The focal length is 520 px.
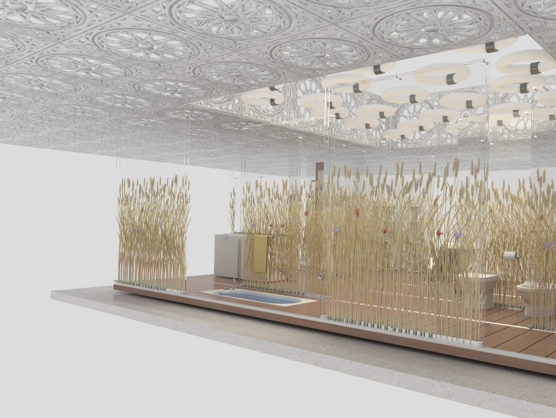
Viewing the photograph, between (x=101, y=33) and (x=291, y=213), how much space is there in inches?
152

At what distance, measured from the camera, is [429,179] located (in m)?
5.04

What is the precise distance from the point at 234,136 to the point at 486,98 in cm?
669

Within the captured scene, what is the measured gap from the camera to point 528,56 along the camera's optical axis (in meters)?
5.94

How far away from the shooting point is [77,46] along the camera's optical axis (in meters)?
5.27

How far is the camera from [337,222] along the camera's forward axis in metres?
5.74

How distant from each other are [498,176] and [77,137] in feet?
28.6

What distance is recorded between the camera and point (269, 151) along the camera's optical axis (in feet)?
26.7

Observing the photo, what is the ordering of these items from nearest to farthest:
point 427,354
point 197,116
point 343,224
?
point 427,354, point 343,224, point 197,116

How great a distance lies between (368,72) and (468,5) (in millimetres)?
2689

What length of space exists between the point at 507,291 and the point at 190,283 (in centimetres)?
493

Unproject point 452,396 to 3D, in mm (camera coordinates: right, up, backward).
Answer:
(1389, -1490, -4130)

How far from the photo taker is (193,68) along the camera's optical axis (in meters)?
5.95

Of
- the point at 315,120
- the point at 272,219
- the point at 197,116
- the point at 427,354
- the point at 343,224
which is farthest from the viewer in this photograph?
the point at 197,116

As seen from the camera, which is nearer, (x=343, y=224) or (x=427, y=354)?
(x=427, y=354)

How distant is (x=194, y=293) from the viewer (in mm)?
7688

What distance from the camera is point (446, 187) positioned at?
493 centimetres

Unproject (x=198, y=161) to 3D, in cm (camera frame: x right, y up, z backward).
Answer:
(-240, 143, -1580)

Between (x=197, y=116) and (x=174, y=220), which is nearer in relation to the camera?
(x=174, y=220)

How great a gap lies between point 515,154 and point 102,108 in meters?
6.15

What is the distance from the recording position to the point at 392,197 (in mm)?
5294

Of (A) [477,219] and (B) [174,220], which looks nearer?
(A) [477,219]

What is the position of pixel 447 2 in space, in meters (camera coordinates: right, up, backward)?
(1.29, 1.57, -3.98)
